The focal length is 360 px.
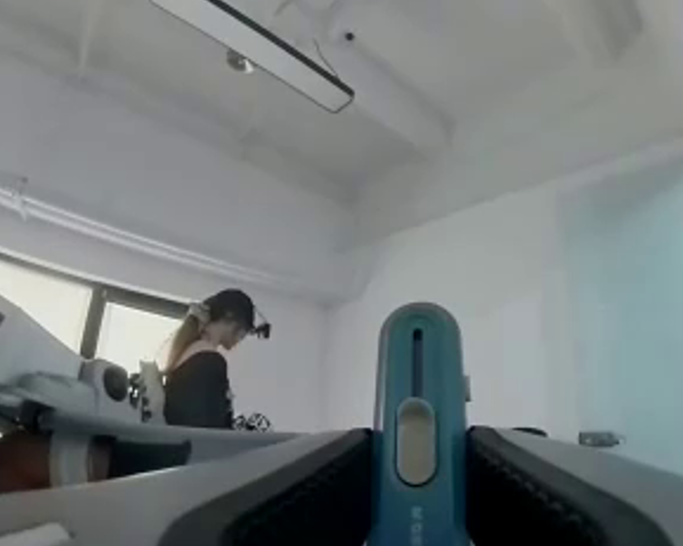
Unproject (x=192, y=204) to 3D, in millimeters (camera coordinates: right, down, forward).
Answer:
(-1225, -542, 2897)

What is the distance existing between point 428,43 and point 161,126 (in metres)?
2.26

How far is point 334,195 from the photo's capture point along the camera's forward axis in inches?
149.31

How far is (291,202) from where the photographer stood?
136.28 inches

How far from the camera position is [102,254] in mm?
2736

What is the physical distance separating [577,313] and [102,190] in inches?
129.16

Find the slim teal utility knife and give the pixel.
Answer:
[419, 473]

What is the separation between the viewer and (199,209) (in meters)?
2.92

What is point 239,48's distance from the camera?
1.78m

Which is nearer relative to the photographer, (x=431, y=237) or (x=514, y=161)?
(x=514, y=161)

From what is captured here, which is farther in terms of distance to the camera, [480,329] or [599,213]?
[480,329]

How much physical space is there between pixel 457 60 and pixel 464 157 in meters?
0.79

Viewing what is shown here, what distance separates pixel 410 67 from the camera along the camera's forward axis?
2.50 meters

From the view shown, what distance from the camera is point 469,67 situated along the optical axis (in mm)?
2400

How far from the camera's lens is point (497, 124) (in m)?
2.55

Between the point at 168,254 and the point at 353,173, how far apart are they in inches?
79.40

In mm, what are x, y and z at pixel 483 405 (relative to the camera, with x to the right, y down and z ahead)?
(851, 843, 2027)

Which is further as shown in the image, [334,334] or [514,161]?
[334,334]
